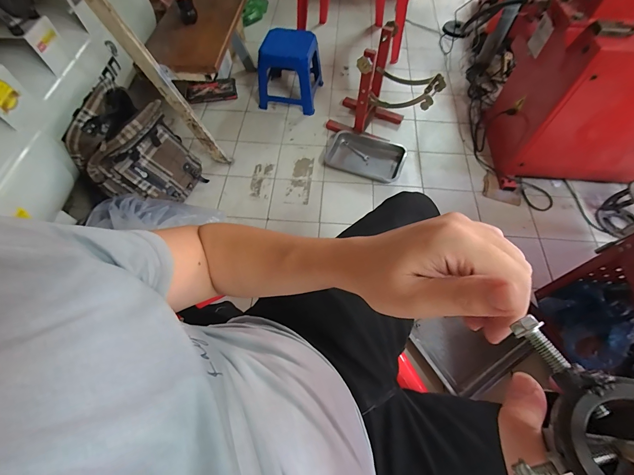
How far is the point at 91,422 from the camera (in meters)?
0.151

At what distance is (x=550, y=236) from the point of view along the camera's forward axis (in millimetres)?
1069

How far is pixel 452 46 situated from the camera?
1503 mm

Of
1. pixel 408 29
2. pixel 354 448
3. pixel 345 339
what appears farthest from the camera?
pixel 408 29

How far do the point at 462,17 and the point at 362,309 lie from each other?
1.657 meters

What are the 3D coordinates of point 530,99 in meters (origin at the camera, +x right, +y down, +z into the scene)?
(0.718, -0.464, 1.026)

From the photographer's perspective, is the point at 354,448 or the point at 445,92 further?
the point at 445,92

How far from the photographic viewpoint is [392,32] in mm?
1058

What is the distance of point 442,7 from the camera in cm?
173.7

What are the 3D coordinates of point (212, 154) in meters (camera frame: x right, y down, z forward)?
(-0.411, -0.325, 1.200)

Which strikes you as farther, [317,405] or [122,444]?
[317,405]

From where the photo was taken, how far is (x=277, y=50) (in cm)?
125.2

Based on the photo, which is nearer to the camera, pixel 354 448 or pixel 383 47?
pixel 354 448

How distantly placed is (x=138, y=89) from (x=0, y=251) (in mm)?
1527

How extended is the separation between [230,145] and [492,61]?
1.294 meters

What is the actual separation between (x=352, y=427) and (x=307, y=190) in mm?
969

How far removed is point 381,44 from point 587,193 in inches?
36.83

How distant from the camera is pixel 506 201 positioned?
1126 mm

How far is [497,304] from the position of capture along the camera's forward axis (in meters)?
0.140

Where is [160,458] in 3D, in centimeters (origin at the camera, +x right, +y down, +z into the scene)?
(-8.5, 12.0, 16.6)

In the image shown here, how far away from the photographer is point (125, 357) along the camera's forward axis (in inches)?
7.32

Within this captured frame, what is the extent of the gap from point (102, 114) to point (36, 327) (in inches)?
36.82

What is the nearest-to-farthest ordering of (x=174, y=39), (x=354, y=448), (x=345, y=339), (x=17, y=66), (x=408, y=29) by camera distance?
(x=354, y=448), (x=345, y=339), (x=17, y=66), (x=174, y=39), (x=408, y=29)
